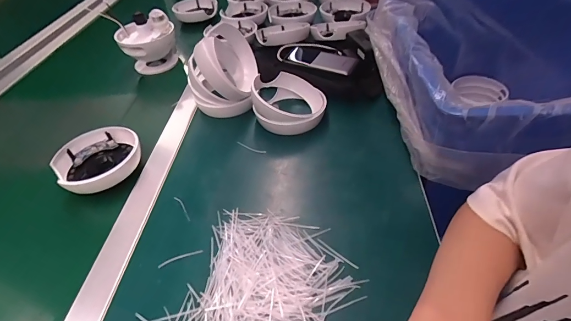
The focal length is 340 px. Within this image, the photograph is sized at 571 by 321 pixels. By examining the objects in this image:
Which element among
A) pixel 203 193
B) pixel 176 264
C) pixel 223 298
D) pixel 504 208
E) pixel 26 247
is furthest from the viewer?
pixel 26 247

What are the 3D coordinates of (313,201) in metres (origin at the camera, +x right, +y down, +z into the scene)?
(0.035, 0.051, 0.420)

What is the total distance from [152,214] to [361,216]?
0.260m

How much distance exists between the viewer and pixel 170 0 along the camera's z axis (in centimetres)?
170.4

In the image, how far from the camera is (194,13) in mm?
891

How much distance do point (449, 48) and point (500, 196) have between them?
0.514m

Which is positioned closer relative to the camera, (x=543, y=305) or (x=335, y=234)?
(x=543, y=305)

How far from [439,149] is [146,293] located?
1.206 feet

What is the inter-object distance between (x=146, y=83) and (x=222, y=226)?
18.45 inches

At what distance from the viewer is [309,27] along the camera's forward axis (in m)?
0.719

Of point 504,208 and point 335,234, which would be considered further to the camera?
point 335,234

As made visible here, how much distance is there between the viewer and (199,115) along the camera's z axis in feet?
1.900

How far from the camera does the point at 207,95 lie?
541mm

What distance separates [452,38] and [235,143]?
520 mm

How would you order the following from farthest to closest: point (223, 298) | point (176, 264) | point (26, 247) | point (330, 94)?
point (26, 247) > point (330, 94) > point (176, 264) > point (223, 298)

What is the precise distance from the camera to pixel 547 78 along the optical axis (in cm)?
75.7

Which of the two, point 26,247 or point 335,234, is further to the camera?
point 26,247

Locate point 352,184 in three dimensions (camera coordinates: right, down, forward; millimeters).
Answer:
(87, 32, 435)

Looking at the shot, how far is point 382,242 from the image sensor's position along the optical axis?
376mm

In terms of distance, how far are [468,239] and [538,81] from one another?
2.175 feet

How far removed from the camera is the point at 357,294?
0.334 meters

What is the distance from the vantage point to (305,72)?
582 mm

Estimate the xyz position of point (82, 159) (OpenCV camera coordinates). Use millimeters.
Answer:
(-298, -1, 492)
